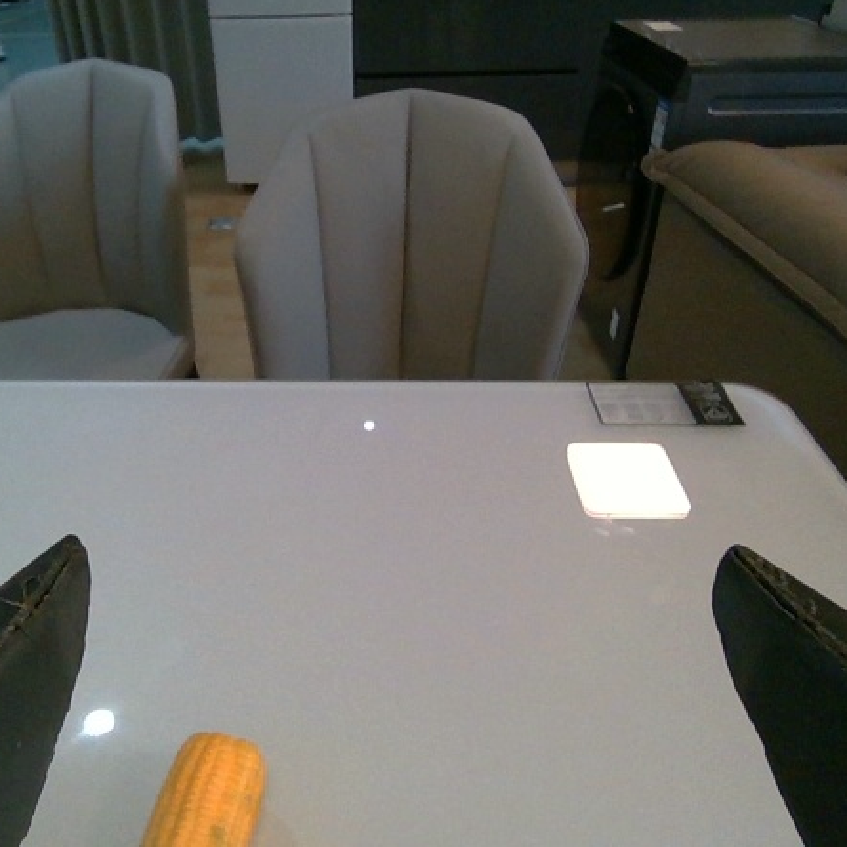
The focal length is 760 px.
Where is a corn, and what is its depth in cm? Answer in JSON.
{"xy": [206, 796], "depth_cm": 36.3}
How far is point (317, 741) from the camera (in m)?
0.456
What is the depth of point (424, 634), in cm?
53.3
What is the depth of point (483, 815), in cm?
42.1
